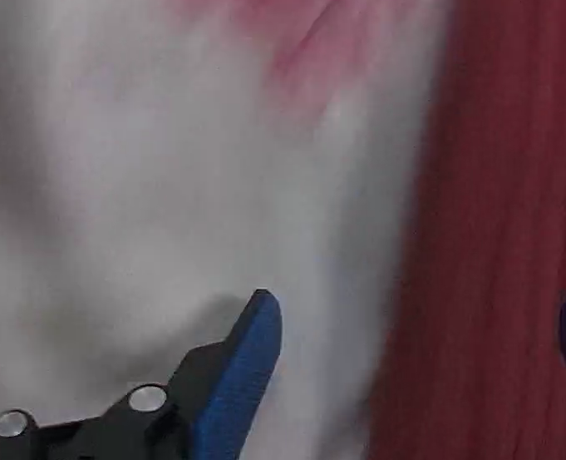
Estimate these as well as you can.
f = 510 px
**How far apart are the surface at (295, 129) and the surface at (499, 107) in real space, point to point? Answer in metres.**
About 0.071 metres apart.

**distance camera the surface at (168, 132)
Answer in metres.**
That's 0.108 metres.

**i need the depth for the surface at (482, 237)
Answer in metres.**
Around 0.145 metres.

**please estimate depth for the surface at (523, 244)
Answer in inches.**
Its depth is about 6.1 inches.

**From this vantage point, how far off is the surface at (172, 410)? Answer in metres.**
It's 0.080 metres away.

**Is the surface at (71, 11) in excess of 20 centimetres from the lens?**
Nope

